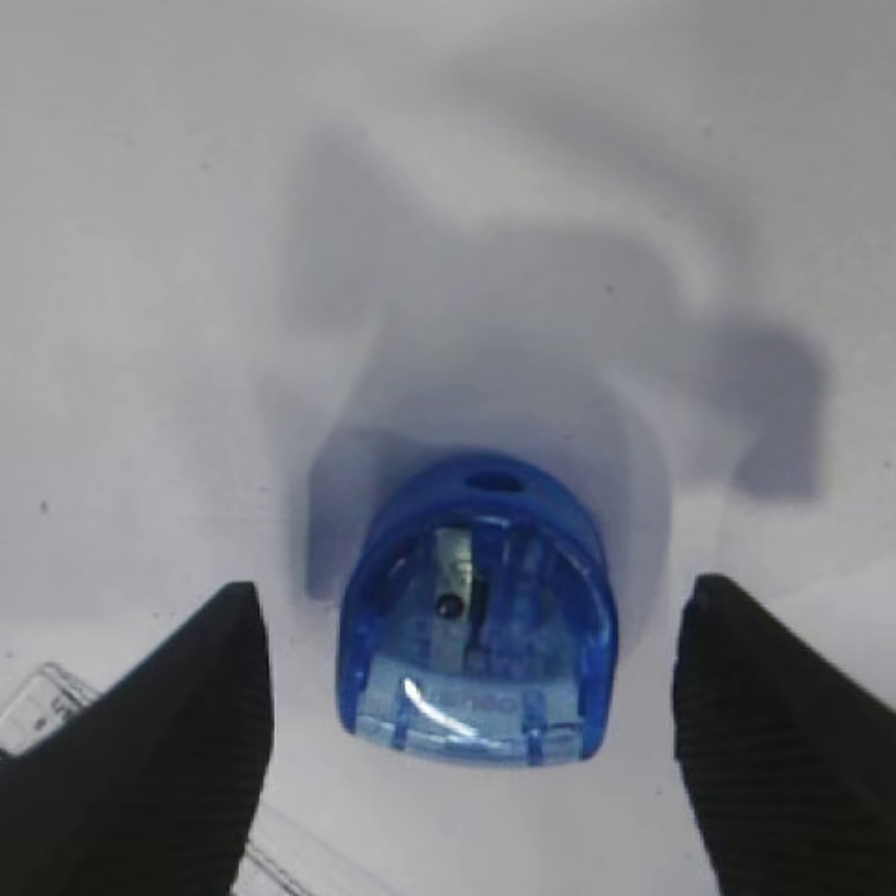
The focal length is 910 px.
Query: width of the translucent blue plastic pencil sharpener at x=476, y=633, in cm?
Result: Roughly 3.5 centimetres.
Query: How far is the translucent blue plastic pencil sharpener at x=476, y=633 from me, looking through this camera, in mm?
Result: Somewhere near 120 millimetres.
